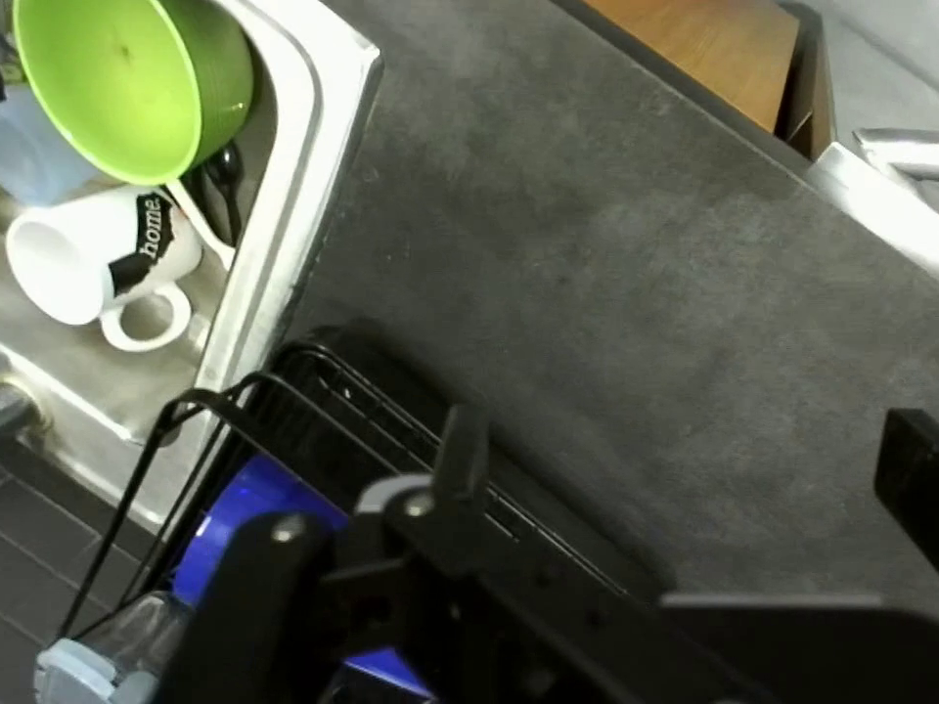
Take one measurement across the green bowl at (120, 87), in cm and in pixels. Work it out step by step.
Physical size ~ 15.2 cm
Edge pixels: (33, 92), (254, 92)
Apparent size = 254 - 33 = 221 px
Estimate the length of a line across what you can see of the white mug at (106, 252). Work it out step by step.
Physical size ~ 14.5 cm
Edge pixels: (42, 207), (191, 312)
Apparent size = sqrt((191 - 42)**2 + (312 - 207)**2) = 182 px
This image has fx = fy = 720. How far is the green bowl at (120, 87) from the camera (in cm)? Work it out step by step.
Distance from the camera = focal length * physical size / apparent size = 720 * 15.2 / 221 = 49.5 cm
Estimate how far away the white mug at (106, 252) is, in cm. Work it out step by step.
Distance from the camera = focal length * physical size / apparent size = 720 * 14.5 / 182 = 57.4 cm
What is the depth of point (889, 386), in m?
0.337
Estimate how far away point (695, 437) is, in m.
0.385
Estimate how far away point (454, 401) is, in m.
0.427
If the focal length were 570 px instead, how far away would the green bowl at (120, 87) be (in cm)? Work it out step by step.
Distance from the camera = focal length * physical size / apparent size = 570 * 15.2 / 221 = 39.2 cm
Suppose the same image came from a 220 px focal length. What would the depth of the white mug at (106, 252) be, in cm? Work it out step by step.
Distance from the camera = focal length * physical size / apparent size = 220 * 14.5 / 182 = 17.5 cm
